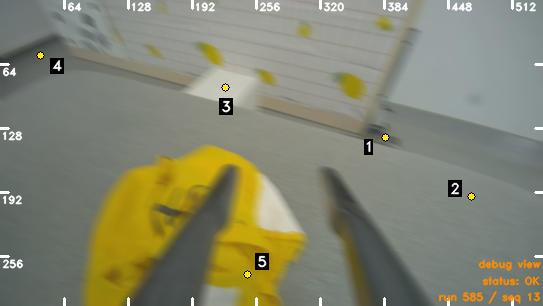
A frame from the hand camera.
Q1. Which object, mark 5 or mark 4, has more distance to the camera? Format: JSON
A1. {"value": "mark 4"}

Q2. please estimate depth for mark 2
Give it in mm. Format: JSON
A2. {"value_mm": 278}

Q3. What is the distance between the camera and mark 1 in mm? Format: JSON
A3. {"value_mm": 861}

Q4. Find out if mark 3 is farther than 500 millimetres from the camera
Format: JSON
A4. {"value": true}

